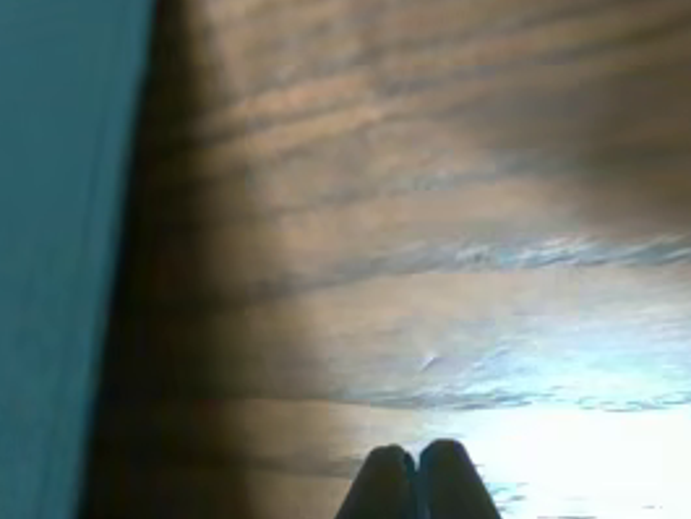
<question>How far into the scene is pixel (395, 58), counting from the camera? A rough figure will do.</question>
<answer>15 cm</answer>
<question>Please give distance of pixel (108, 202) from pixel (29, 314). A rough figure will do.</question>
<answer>2 cm</answer>
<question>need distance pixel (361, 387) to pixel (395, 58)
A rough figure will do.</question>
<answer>6 cm</answer>
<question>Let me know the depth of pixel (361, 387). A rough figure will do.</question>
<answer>16 cm</answer>
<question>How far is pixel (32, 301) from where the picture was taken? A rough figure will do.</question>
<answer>15 cm</answer>
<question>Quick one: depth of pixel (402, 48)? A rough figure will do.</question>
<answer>15 cm</answer>
